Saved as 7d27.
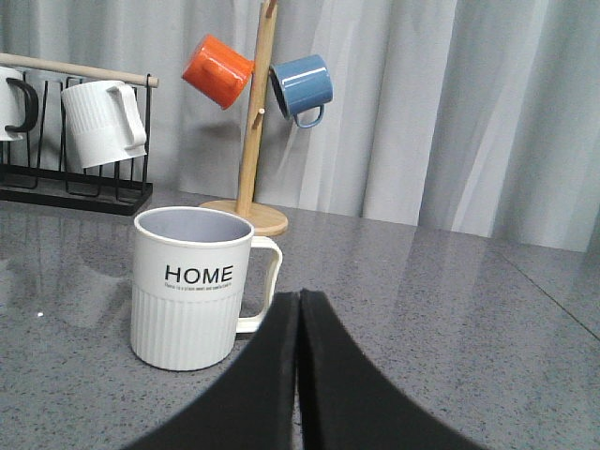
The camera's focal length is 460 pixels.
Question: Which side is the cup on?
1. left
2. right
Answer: 1.

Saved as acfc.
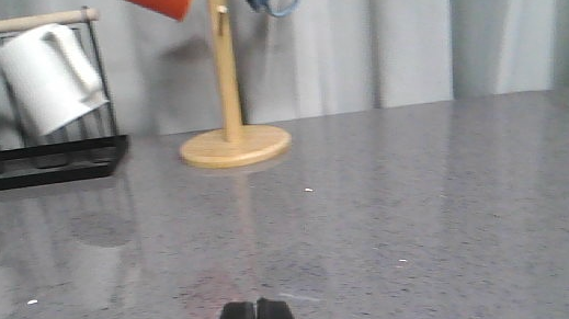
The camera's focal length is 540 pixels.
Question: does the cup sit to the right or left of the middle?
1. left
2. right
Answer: 1.

